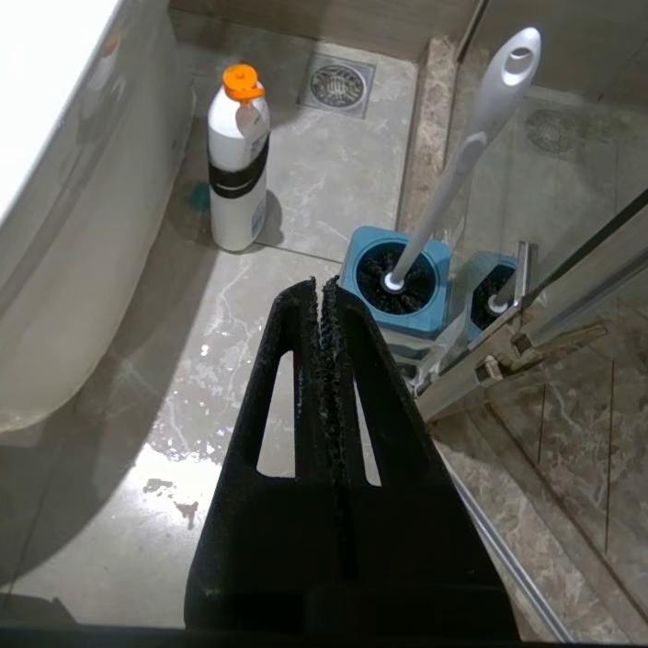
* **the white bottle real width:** 0.060 meters
